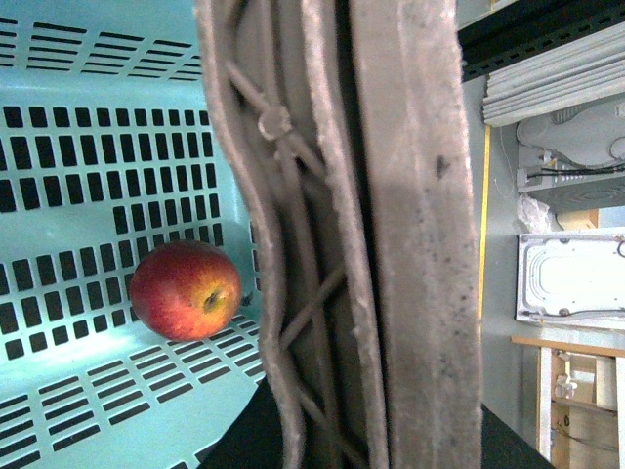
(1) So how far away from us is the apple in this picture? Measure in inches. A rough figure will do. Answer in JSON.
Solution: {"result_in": 10}
